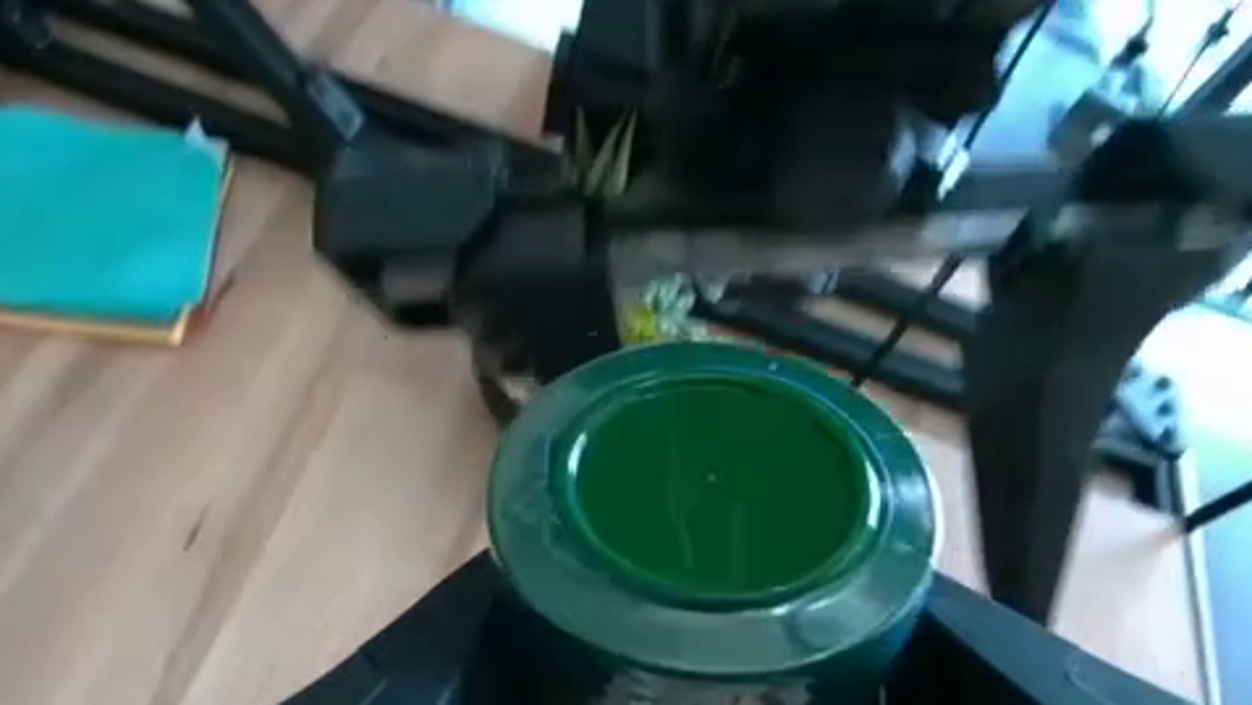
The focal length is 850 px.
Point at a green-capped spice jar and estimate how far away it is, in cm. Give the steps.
Position in the image: (711, 499)
Endpoints: (521, 624), (914, 618)
Span in the image = √((914 - 521)² + (624 - 618)²) = 393 px
Actual span ≈ 3.5 cm
Distance = focal length × actual span / span in the image = 850 × 3.5 / 393 = 7.6 cm
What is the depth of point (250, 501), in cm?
38.9
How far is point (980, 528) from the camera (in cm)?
16.9
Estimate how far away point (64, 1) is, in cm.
48.8
